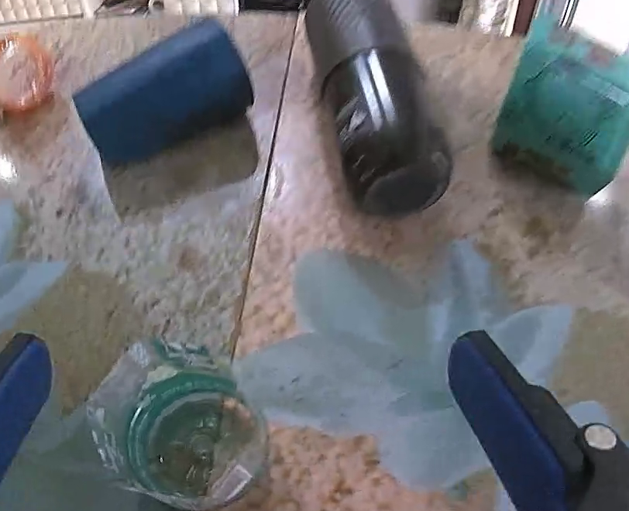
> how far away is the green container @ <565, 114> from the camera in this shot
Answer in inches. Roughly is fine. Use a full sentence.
The picture puts the green container @ <565, 114> at a depth of 10 in.
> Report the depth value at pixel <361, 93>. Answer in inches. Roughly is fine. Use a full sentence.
Judging by eye, pixel <361, 93> is 11 in from the camera.
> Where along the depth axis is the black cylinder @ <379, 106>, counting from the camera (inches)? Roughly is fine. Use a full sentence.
The black cylinder @ <379, 106> appears at a camera distance of 10 in.
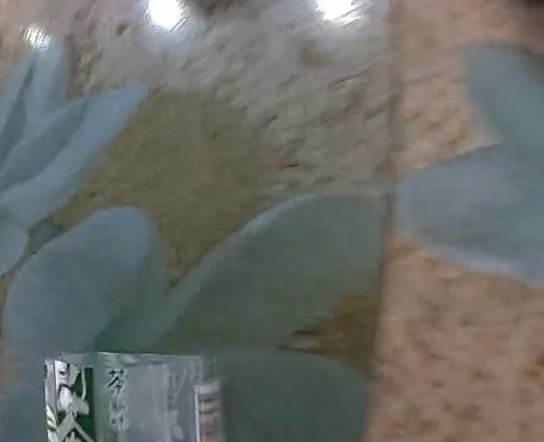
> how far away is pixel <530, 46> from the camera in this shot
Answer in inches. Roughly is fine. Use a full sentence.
The picture puts pixel <530, 46> at a depth of 8 in.
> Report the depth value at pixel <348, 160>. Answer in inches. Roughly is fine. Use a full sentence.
Judging by eye, pixel <348, 160> is 8 in from the camera.
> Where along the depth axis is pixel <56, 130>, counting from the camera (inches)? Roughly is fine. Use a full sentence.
Pixel <56, 130> appears at a camera distance of 9 in.
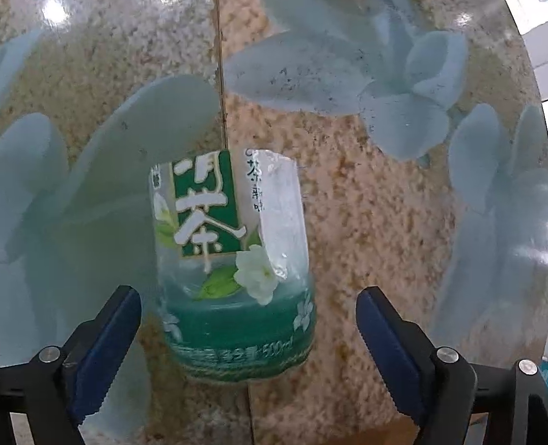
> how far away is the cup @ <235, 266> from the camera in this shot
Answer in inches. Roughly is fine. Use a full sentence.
The picture puts the cup @ <235, 266> at a depth of 4 in.
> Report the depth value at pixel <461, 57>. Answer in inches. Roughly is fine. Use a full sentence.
Judging by eye, pixel <461, 57> is 8 in from the camera.
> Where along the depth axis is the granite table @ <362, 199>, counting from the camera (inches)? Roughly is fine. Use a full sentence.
The granite table @ <362, 199> appears at a camera distance of 7 in.
